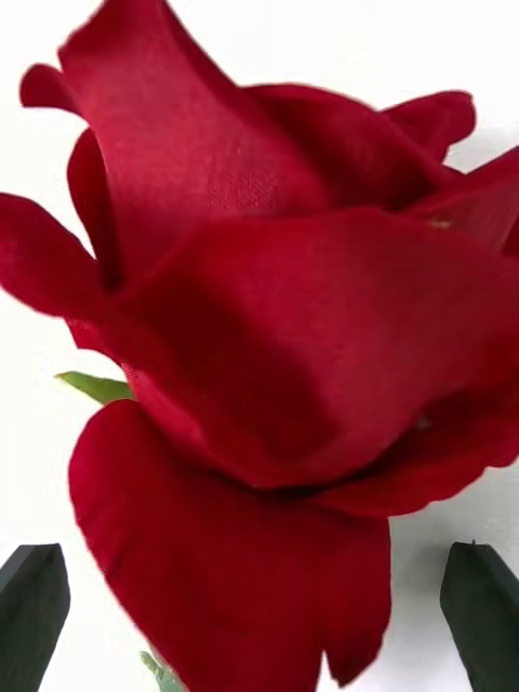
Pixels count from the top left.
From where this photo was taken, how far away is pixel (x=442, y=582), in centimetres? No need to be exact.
11 cm

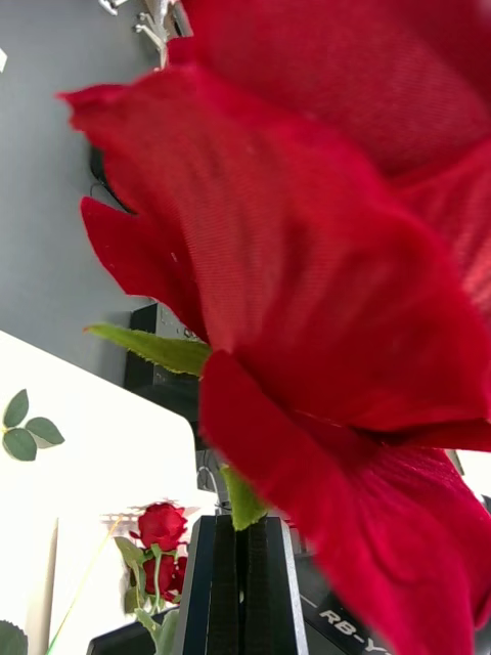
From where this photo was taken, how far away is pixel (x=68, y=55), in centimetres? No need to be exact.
245 cm

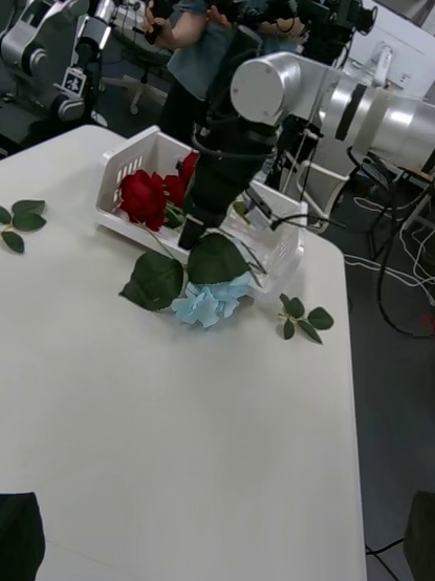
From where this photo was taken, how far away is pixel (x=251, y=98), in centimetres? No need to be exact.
48 cm

